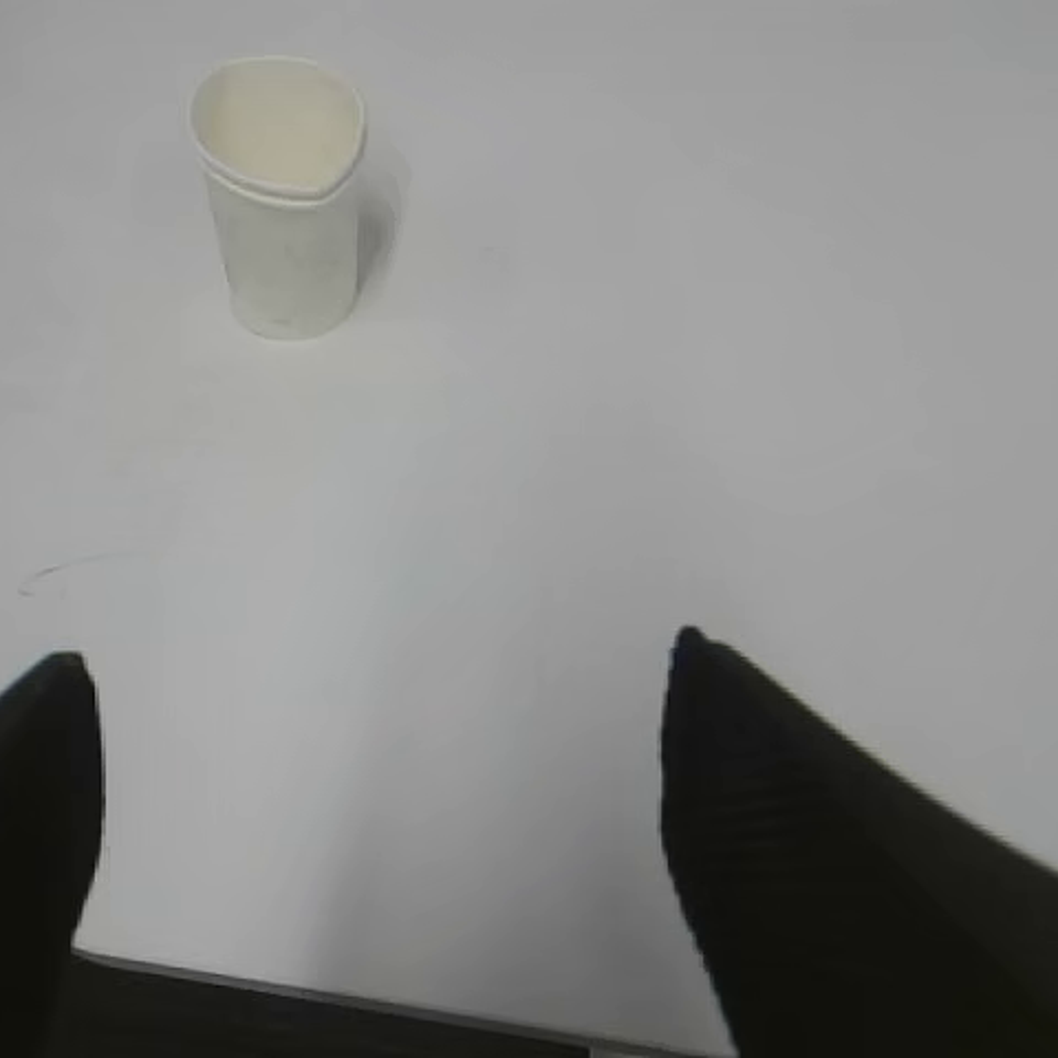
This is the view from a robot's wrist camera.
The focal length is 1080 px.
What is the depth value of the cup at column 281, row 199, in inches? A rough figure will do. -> Approx. 15 inches
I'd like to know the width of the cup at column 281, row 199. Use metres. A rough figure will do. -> Approx. 0.06 metres
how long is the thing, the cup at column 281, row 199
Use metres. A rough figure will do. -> Approx. 0.11 metres
